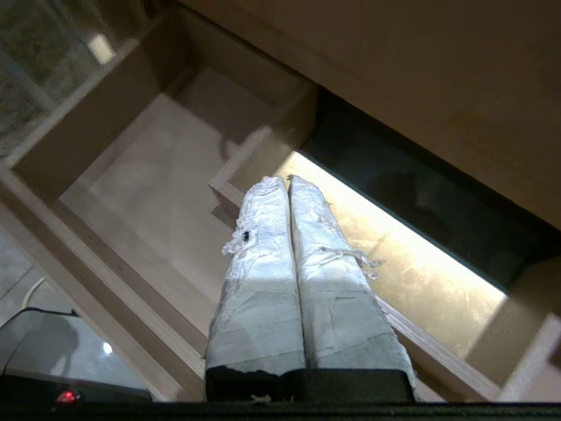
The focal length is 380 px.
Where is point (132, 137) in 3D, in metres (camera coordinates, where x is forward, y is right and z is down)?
(0.649, -0.261, -0.129)

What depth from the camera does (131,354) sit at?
35.8cm

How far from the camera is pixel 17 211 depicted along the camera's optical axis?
0.420 metres

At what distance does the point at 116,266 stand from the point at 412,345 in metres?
0.377

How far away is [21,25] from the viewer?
108.5 centimetres

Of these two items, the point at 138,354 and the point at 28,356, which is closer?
the point at 138,354

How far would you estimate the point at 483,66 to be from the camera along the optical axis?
0.999 feet

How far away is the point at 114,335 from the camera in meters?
0.361

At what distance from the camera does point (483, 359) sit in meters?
0.486

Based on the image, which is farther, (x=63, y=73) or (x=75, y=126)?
(x=63, y=73)

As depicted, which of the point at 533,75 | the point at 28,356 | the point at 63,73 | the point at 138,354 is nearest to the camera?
the point at 533,75

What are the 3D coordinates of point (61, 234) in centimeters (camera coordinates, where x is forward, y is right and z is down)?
(46.4, -28.1, 3.0)

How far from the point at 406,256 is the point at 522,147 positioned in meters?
0.287

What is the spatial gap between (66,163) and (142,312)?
31.0 centimetres

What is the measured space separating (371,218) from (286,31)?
323 millimetres

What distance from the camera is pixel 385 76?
38.2 cm

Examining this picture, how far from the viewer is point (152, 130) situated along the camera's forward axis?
2.135 ft

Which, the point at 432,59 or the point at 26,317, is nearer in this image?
the point at 432,59

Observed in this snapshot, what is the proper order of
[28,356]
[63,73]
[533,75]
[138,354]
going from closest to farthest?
[533,75] < [138,354] < [28,356] < [63,73]

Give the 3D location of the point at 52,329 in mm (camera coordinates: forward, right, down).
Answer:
(550, -348, 182)

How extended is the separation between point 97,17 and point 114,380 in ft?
1.887

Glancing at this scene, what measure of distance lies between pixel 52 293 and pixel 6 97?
582 mm

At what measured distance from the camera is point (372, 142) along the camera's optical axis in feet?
2.200
